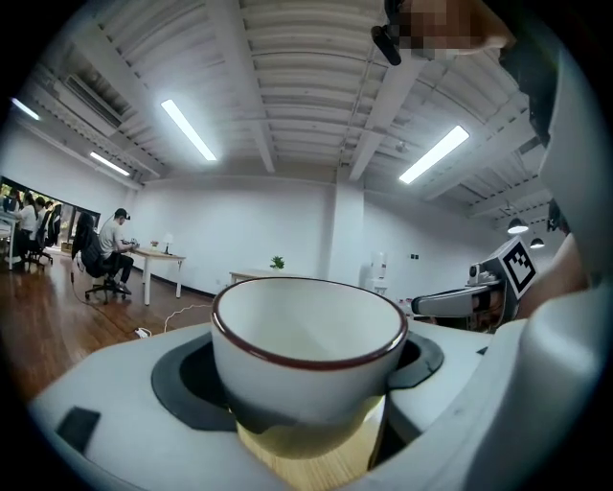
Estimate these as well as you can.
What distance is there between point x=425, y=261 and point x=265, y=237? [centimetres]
Approximately 339.8 cm.
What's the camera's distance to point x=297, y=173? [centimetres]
Roughly 272.2 cm from the viewpoint.
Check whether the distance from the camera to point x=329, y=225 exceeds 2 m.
yes
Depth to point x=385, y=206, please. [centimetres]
Approximately 275.2 cm.
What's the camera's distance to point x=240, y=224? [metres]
I'd estimate 2.693 m.
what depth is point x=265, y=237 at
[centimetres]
It's roughly 267.5 cm from the lens.
